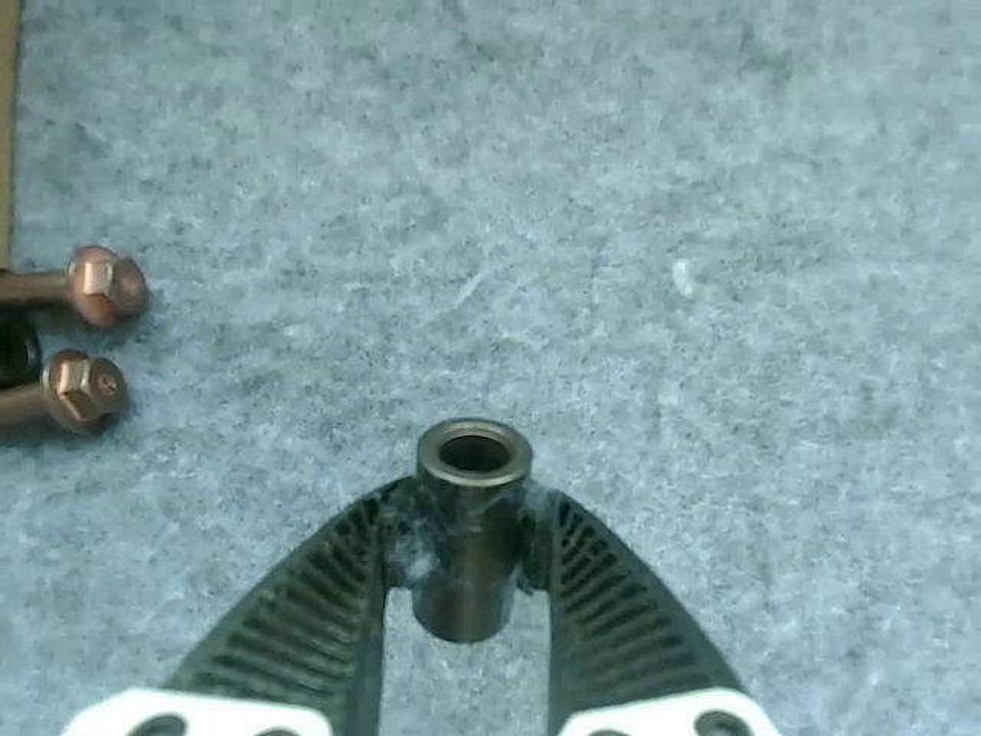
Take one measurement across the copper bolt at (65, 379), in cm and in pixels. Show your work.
True span ≈ 1.8 cm
Edges: (61, 426), (68, 350)
Span in pixels = √((68 - 61)² + (426 - 350)²) = 76 px
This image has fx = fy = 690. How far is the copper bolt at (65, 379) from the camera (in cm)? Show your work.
Distance = focal length · true span / span in pixels = 690 · 1.8 / 76 = 16.3 cm
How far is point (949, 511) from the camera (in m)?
0.164
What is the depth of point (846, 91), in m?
0.176
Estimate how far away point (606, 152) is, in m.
0.178
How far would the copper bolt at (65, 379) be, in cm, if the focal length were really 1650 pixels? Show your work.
Distance = focal length · true span / span in pixels = 1650 · 1.8 / 76 = 39.1 cm
